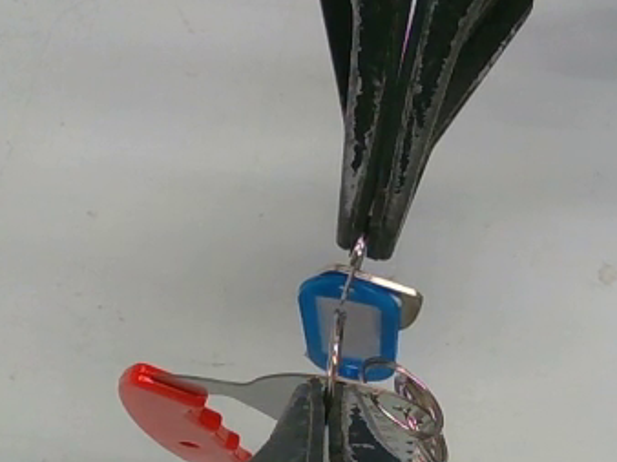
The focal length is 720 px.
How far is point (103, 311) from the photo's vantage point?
0.415 m

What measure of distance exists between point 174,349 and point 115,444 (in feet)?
0.197

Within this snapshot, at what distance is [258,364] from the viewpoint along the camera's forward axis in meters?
0.388

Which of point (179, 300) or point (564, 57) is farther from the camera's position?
point (564, 57)

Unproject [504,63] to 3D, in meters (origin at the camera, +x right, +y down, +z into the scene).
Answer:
(0.132, -0.111, 0.487)

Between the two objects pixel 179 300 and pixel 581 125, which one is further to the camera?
pixel 581 125

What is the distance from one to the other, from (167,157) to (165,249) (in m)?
0.068

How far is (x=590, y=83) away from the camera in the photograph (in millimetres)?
474

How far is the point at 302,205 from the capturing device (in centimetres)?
44.0

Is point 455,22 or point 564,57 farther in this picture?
point 564,57

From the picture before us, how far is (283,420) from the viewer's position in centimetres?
11.8

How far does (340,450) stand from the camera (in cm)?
10.4

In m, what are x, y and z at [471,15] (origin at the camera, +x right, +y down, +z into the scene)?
(0.029, -0.038, 0.131)

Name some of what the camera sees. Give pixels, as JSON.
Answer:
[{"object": "keyring", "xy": [406, 406]}]

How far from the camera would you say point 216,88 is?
495 mm

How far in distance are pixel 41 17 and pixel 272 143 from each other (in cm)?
21.4

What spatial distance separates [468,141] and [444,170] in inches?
1.08

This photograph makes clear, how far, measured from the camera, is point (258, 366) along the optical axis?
1.270ft
